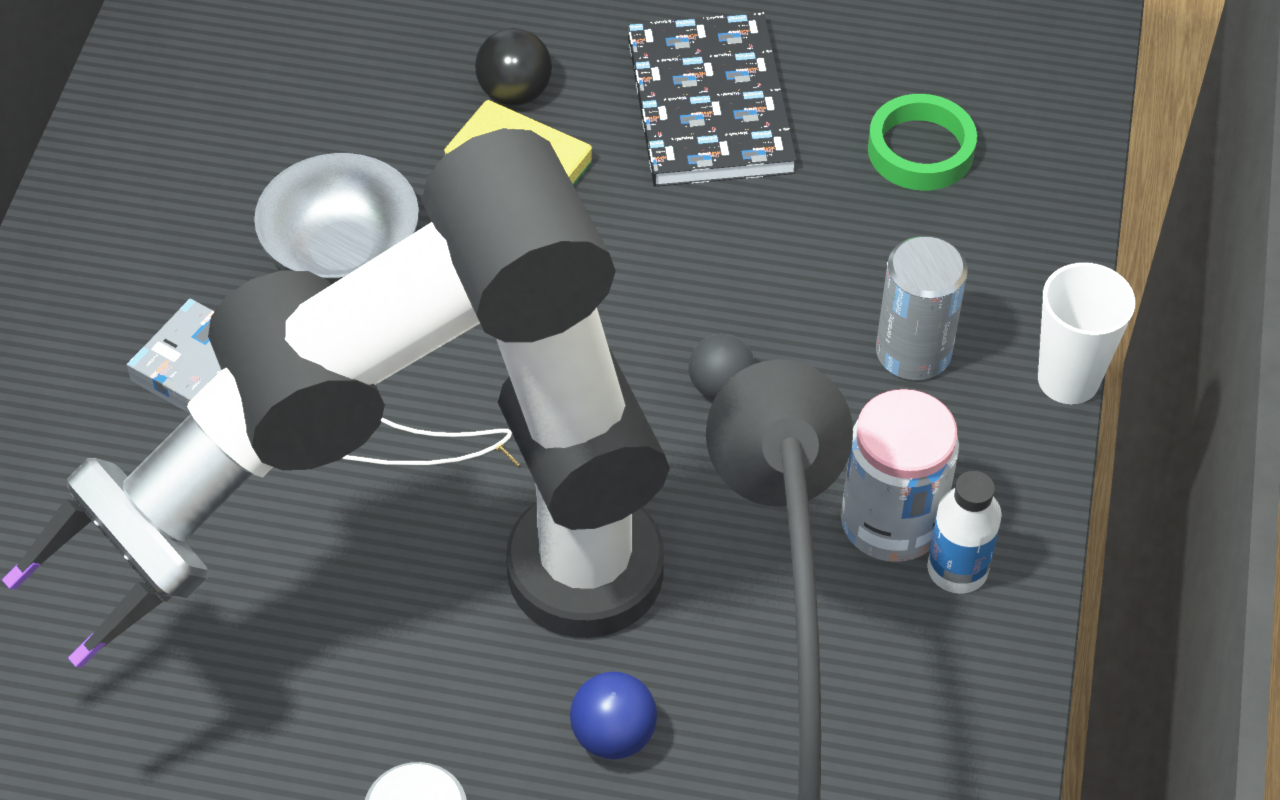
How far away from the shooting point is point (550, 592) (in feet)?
6.293

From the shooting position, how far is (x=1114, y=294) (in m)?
2.026

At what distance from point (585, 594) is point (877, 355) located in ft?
1.187

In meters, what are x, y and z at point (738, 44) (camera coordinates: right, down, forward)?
(0.093, -0.337, 2.297)

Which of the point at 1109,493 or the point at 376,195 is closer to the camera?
the point at 376,195

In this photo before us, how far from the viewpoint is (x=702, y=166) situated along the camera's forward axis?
2.206 meters

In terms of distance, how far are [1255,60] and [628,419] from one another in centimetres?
88.4

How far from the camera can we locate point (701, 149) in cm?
221.9

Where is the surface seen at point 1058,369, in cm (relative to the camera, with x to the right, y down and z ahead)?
(35.2, -2.6, 203.6)

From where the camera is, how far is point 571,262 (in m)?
1.559

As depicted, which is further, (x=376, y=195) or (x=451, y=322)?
(x=376, y=195)

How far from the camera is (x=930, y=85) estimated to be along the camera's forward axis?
2293mm

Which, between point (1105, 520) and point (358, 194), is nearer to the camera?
point (358, 194)

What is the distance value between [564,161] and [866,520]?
476mm

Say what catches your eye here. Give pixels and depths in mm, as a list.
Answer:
- ball (717, 362): 2031 mm
- can (920, 307): 2002 mm

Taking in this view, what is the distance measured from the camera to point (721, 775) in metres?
1.863

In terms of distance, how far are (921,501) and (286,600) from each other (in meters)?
0.515

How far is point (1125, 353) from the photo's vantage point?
3.246 metres
